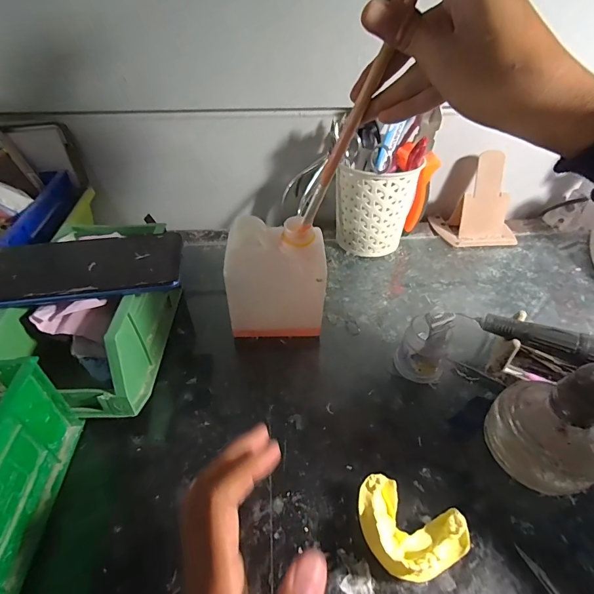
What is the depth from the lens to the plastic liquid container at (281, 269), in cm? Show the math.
Edges: (254, 216), (254, 337)
Physical size across the view ≈ 11.2 cm
Apparent size = 337 - 216 = 121 px
Focal length ≈ 370 px
Depth = focal length × physical size / apparent size = 370 × 11.2 / 121 = 34.2 cm
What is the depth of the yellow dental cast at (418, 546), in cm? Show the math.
Edges: (358, 495), (470, 548)
Physical size across the view ≈ 8.0 cm
Apparent size = √((470 - 358)² + (548 - 495)²) = 124 px
Depth = focal length × physical size / apparent size = 370 × 8.0 / 124 = 23.9 cm
